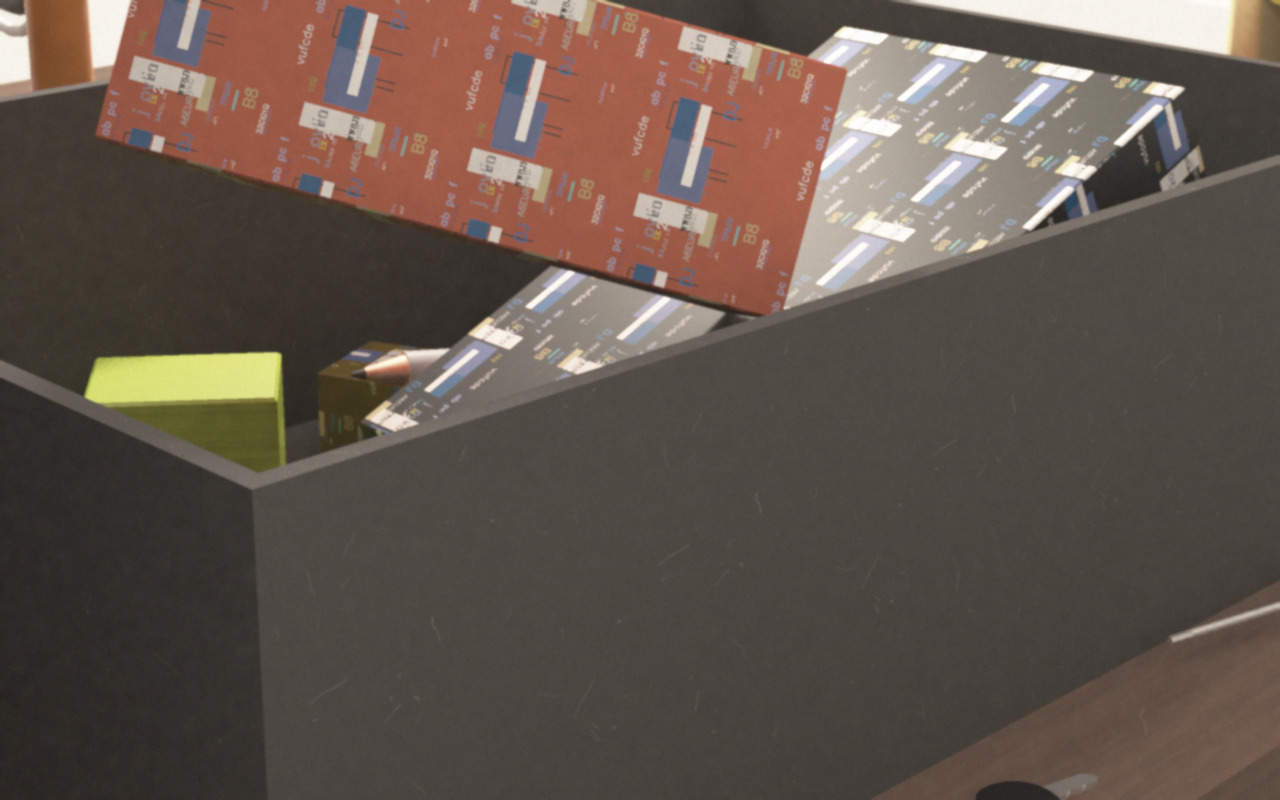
Prompt: Find the depth of the box seen at <499, 128>. Measure in inches. Leave out the unit.
Response: 28.9

Prompt: Please tell me the depth of pixel <566, 367> as seen from the camera. Measure in inches. Leave out the unit.
Response: 35.7

Prompt: How far into the scene is pixel <1033, 188>, counting from the camera? Measure in inches. Leave out the unit.
Response: 35.3

Prompt: In terms of distance from the camera, by what margin does pixel <562, 369> exceed pixel <985, 299>? Measure in inches. Leave out the unit.
Response: 6.6

Prompt: What's the depth of pixel <200, 242> in this frame? Measure in inches. Leave out the unit.
Response: 39.7

Prompt: Which of these two is further from the camera: pixel <954, 240>, pixel <943, 470>?
Response: pixel <954, 240>

